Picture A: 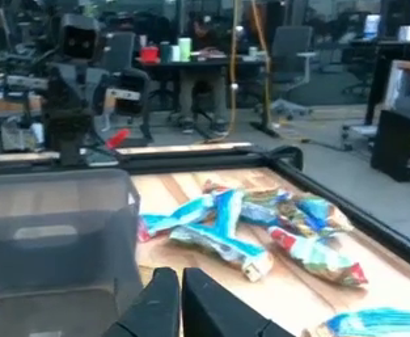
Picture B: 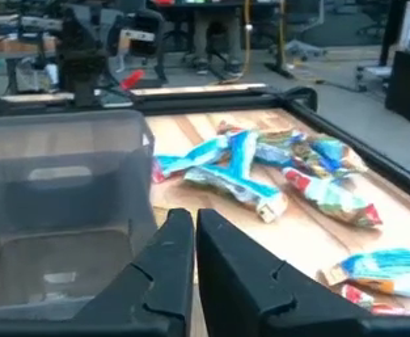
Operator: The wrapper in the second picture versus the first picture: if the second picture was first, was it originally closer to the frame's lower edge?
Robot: no
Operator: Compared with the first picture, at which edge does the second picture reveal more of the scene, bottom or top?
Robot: bottom
